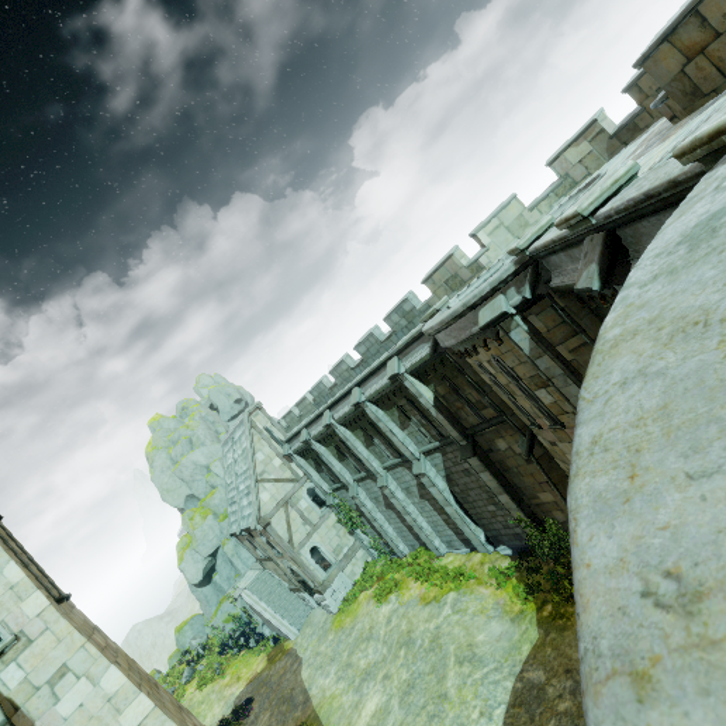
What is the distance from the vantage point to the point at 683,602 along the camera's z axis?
36.0 inches

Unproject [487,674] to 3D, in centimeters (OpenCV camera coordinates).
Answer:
(417, 1054, 1558)

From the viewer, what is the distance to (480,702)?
14.7 metres

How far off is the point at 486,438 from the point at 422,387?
10.5ft

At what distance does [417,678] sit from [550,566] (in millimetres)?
6765

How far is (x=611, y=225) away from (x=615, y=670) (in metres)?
6.38

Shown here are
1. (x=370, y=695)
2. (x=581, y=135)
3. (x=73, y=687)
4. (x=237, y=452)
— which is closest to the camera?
(x=73, y=687)

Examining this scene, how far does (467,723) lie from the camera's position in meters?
14.4

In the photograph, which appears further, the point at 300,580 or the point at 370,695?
the point at 300,580

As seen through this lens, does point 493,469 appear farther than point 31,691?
Yes

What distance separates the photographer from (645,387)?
1.67 metres

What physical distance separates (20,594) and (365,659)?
711 inches

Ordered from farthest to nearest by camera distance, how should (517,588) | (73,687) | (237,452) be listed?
(237,452) → (517,588) → (73,687)

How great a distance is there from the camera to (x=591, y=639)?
39.1 inches

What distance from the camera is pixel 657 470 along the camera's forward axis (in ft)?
4.17

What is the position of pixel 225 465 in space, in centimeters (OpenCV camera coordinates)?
(-1132, 838, 3642)

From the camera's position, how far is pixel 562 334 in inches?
419

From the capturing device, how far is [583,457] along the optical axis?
1592 millimetres

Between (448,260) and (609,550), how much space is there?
61.7 feet

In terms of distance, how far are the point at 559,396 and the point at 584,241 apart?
5.61 m

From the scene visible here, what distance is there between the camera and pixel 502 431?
58.0 ft

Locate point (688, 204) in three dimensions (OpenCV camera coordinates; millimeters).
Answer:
(2245, -1096, 3244)

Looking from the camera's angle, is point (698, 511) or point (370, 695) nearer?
point (698, 511)
